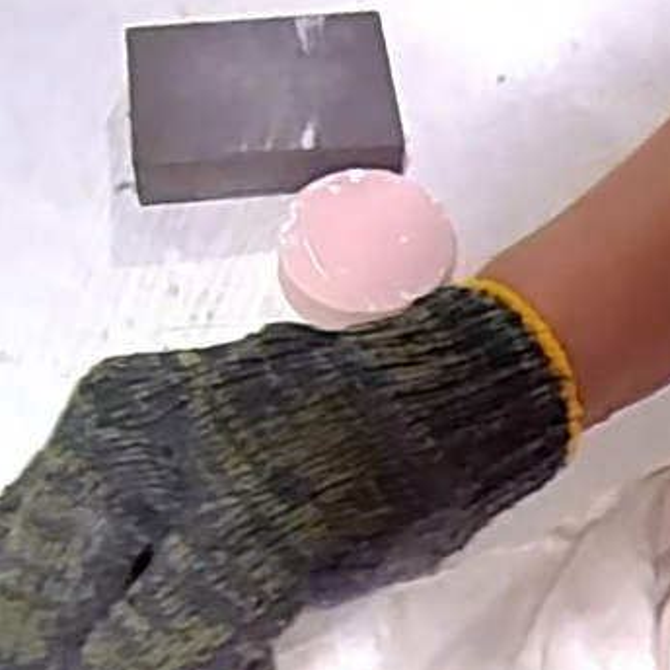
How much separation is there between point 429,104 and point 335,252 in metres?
0.100

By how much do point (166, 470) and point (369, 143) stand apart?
24.8 cm

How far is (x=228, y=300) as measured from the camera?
0.470 metres

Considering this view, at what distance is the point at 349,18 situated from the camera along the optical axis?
0.519m

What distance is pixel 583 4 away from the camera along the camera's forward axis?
560 millimetres

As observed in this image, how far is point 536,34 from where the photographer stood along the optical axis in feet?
1.814

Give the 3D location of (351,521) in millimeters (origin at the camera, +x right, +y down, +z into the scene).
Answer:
(3, 34, 249)

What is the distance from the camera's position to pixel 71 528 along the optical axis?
25.5 cm

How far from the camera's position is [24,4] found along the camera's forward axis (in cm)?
57.3

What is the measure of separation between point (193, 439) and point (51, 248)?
9.39 inches

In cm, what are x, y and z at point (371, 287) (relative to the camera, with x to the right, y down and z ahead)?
(1.2, -1.6, 45.2)

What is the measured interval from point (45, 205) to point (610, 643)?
278 millimetres

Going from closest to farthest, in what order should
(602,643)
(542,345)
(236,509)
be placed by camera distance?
(236,509) < (542,345) < (602,643)

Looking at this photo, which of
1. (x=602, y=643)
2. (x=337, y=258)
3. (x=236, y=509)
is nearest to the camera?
(x=236, y=509)

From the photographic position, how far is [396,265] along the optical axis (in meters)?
0.457

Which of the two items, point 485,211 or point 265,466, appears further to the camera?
point 485,211

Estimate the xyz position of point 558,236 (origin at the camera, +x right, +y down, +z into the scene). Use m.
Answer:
(0.051, -0.023, 0.302)

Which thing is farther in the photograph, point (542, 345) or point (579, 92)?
point (579, 92)

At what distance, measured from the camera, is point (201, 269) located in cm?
47.8

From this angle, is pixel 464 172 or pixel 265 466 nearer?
pixel 265 466

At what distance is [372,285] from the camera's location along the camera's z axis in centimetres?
45.3

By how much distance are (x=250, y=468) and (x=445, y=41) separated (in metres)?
0.335

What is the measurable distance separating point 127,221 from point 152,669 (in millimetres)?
276
